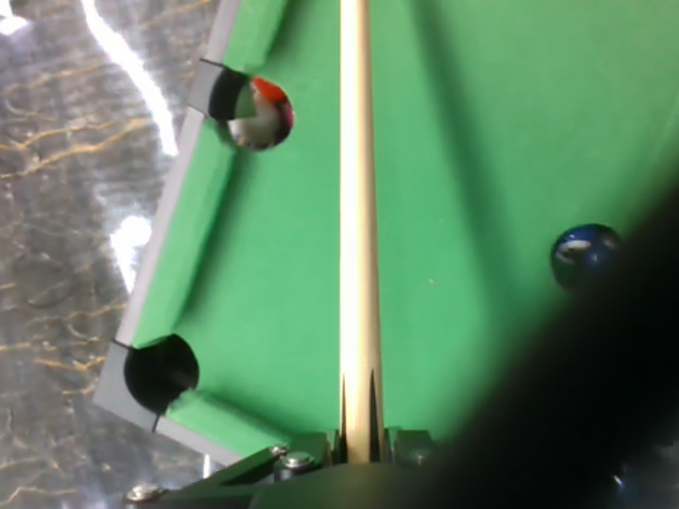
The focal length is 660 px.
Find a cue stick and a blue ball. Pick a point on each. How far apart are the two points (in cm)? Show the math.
Cue stick: at (360, 313), depth ≈ 17.5 cm
Blue ball: at (584, 248), depth ≈ 30.6 cm
Offset in the image plane ≈ 10.3 cm
Depth offset = 30.6 - 17.5 = 13.1 cm
Distance = √(offset in the image plane² + depth offset²) = √(10.3² + 13.1²) = 16.7 cm
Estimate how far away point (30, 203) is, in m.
0.42
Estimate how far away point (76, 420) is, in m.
0.44
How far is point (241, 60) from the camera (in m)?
0.31
